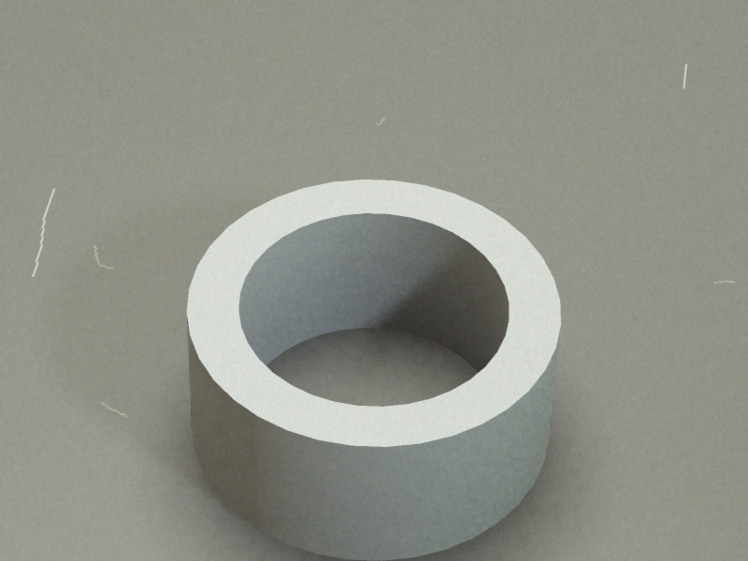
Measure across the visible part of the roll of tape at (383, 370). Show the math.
True span ≈ 10.2 cm
Endpoints: (189, 370), (555, 370)
Span in the image = 555 − 189 = 366 px
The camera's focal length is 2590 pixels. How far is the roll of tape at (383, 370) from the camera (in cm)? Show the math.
Depth = focal length × true span ÷ span in the image = 2590 × 10.2 ÷ 366 = 72.2 cm
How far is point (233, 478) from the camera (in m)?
0.725
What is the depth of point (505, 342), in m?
0.718
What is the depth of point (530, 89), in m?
0.869
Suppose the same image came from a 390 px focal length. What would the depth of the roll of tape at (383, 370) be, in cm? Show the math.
Depth = focal length × true span ÷ span in the image = 390 × 10.2 ÷ 366 = 10.9 cm
